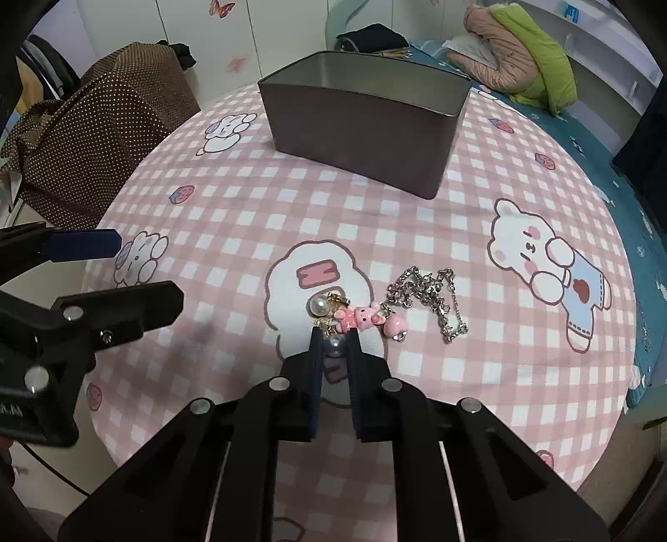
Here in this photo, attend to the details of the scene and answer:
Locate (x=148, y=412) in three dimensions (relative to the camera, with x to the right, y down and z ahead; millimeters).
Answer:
(-116, 89, 112)

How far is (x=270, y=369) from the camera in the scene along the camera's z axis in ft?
0.408

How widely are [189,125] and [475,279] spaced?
14.13 inches

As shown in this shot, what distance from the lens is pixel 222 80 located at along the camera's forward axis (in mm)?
939

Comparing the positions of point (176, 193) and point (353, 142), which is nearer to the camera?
point (353, 142)

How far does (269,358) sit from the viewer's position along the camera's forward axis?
12.7 centimetres

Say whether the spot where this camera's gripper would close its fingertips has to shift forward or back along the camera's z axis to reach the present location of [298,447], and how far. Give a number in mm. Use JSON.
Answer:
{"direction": "back", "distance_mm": 24}

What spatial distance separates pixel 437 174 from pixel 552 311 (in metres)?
0.120

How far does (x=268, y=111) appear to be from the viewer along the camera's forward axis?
0.556ft

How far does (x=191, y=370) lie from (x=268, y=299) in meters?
0.064

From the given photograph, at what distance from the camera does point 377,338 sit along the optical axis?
0.128 meters

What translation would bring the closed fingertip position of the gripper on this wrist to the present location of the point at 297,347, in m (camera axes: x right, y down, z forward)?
(-0.020, 0.003, 0.000)

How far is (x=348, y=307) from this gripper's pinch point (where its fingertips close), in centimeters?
1.9

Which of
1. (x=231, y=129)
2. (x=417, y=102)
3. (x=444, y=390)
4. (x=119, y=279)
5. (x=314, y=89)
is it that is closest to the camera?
(x=444, y=390)

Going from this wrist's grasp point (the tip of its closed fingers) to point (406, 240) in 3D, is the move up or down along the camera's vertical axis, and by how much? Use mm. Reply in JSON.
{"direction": "up", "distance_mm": 55}

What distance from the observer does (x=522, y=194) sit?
0.546ft

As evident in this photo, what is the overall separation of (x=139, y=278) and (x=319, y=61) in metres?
0.248

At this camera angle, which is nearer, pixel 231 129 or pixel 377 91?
pixel 377 91

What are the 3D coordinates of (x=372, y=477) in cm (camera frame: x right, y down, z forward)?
(1.9, 10.1, 9.5)

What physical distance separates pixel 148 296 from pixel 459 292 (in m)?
0.151

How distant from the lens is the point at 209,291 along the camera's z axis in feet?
0.485

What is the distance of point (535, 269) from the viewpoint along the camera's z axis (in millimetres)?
136

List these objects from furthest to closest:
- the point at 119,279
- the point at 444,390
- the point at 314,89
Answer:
the point at 119,279
the point at 314,89
the point at 444,390

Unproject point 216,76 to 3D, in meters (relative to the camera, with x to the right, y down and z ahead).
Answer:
(-0.576, -0.966, 0.904)

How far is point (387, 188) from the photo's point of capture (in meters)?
0.174

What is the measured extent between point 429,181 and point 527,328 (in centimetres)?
11.3

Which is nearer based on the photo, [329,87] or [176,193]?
[329,87]
